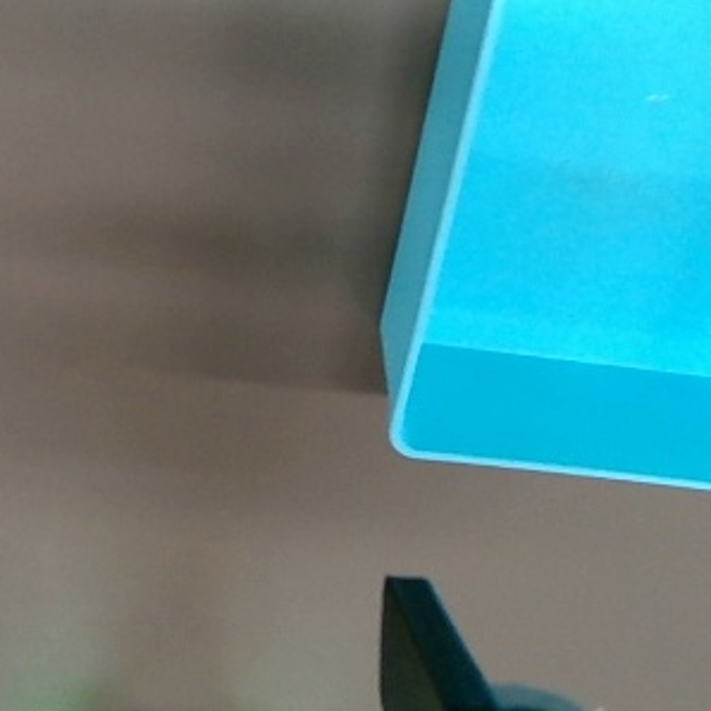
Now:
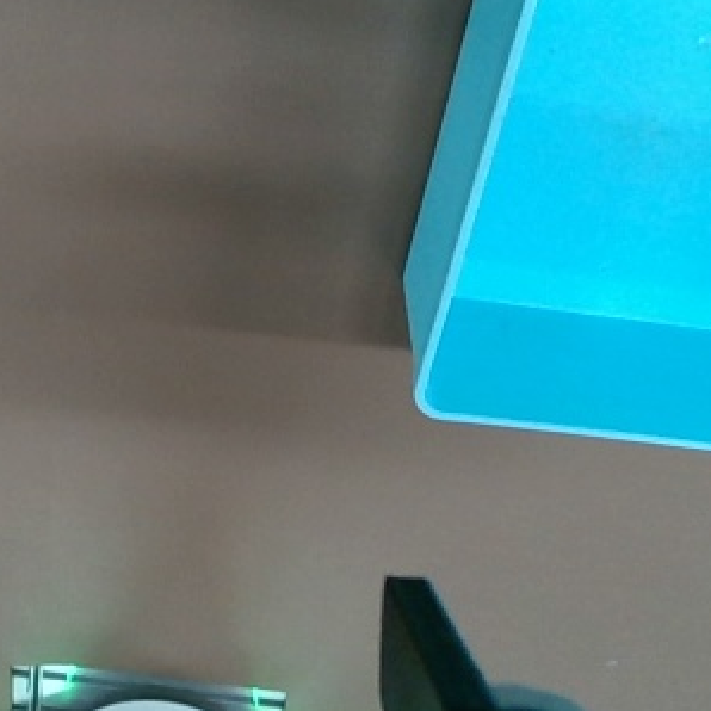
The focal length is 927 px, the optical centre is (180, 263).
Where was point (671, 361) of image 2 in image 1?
[639, 403]
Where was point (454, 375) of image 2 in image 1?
[428, 417]
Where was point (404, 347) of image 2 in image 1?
[382, 392]
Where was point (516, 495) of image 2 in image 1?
[498, 538]
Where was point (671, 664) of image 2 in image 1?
[659, 710]
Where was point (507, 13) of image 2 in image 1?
[465, 74]
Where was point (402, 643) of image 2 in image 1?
on the gripper
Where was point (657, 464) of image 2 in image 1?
[633, 506]
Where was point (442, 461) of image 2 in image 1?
[424, 506]
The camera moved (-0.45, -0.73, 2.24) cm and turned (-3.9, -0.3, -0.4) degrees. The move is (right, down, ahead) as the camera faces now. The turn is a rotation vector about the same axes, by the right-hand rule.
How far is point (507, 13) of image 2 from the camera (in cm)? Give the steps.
In image 1: (465, 74)
Lens distortion: small
With the camera's turn undone = (465, 74) rotated by (3.9, 0.3, 0.4) degrees = (477, 9)
Shift in x = 477 − 507 = -30 px
Pixels from centre = 477 − 180 = 297 px
Depth = (focal length × move right − pixels from centre × move ahead) ÷ shift = (927 × (-0.45) − 297 × 2.24) ÷ (-30) = (-417.15 − 665.28) ÷ (-30) = -1082.43 ÷ (-30) = 36.1 cm
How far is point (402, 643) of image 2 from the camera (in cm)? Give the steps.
In image 1: it moves with the camera, so can't triangulate
Depth ≈ 13.1 cm
